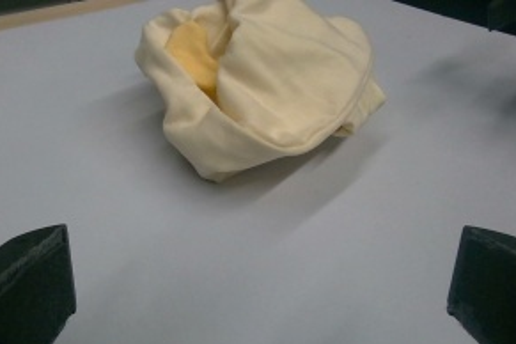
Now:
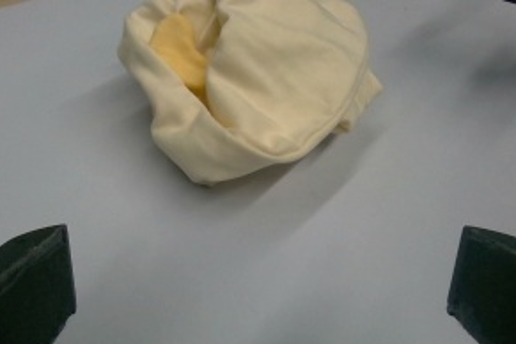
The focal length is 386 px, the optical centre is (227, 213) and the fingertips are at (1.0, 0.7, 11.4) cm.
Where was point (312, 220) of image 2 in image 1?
[317, 217]
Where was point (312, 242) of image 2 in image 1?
[316, 236]
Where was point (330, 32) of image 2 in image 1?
[336, 43]
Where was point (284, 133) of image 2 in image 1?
[290, 130]
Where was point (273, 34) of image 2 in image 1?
[281, 40]
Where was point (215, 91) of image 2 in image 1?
[224, 89]
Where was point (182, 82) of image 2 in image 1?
[194, 82]
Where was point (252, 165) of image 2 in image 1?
[259, 157]
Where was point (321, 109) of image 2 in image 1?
[326, 109]
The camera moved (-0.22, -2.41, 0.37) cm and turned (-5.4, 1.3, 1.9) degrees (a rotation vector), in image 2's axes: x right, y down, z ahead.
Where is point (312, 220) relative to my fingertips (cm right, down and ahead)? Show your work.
Same point in image 1: (317, 217)
Lens distortion: small
Without the rotation = (317, 217) rotated by (5.4, -1.3, -1.9) degrees = (308, 178)
Shift in y = 178 − 220 = -42 px
Pixels from centre = 178 − 213 = -35 px
Depth = (focal length × move down − pixels from centre × move ahead) / shift = (386 × (-2.41) − (-35) × 0.37) / (-42) = (-930.26 − (-12.95)) / (-42) = -917.31 / (-42) = 21.8 cm
Right of the camera = (x − centre x) × depth / focal length = (312 − 227) × 21.8 / 386 = 4.8 cm
Down from the camera = (y − centre y) × depth / focal length = (220 − 213) × 21.8 / 386 = 0.4 cm
From the fingertips = (right, down, depth) − fingertips = (4.8, 0.4, 21.8) − (1.0, 0.7, 11.4) = (3.8, -0.3, 10.4) cm
Between the fingers? no
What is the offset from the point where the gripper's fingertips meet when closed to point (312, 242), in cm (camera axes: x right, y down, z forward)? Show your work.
Same point in image 1: (316, 236)
Lens distortion: small
Without the rotation = (316, 236) rotated by (5.4, -1.3, -1.9) degrees = (307, 197)
Shift in y = 197 − 242 = -45 px
Pixels from centre = 197 − 213 = -16 px
Depth = (focal length × move down − pixels from centre × move ahead) / shift = (386 × (-2.41) − (-16) × 0.37) / (-45) = (-930.26 − (-5.92)) / (-45) = -924.34 / (-45) = 20.5 cm
Right of the camera = (x − centre x) × depth / focal length = (312 − 227) × 20.5 / 386 = 4.5 cm
Down from the camera = (y − centre y) × depth / focal length = (242 − 213) × 20.5 / 386 = 1.5 cm
From the fingertips = (right, down, depth) − fingertips = (4.5, 1.5, 20.5) − (1.0, 0.7, 11.4) = (3.5, 0.8, 9.1) cm
Between the fingers? no
